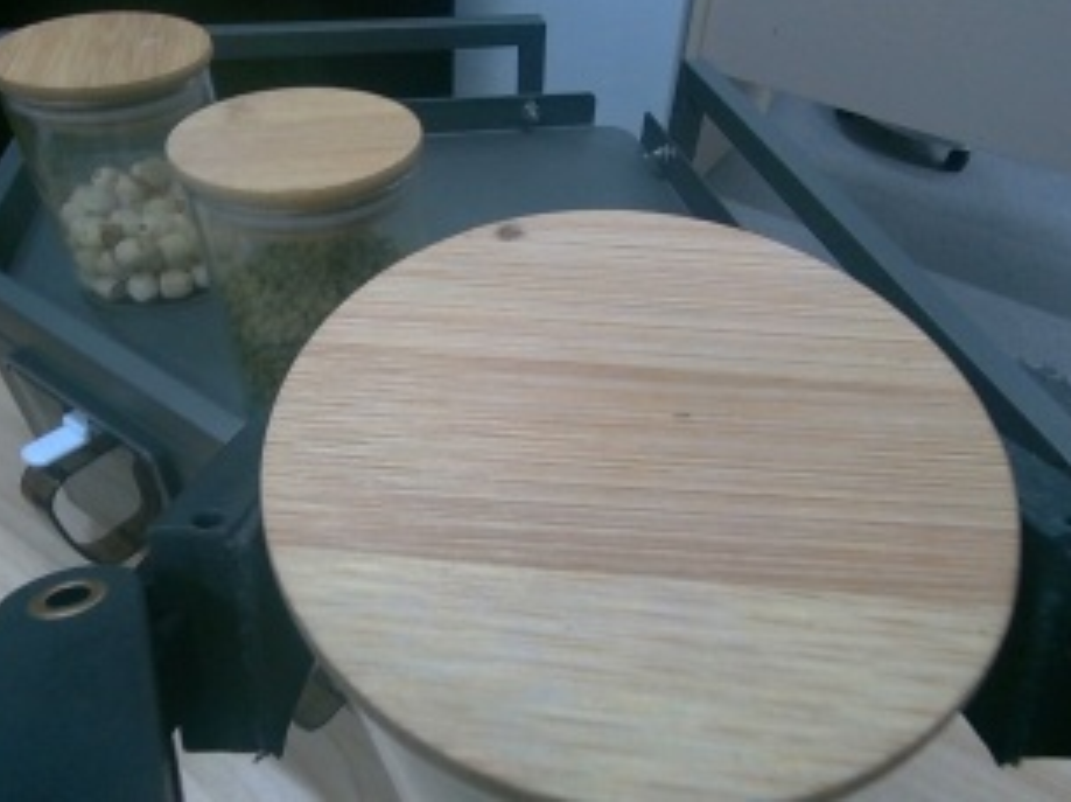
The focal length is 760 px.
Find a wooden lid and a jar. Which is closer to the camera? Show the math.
Wooden lid: at (652, 635), depth ≈ 5.9 cm
Jar: at (99, 75), depth ≈ 22.1 cm
Comparison: 5.9 < 22.1
Closer: wooden lid
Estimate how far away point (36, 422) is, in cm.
27.8
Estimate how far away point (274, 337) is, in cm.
20.7
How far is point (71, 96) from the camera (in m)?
0.216
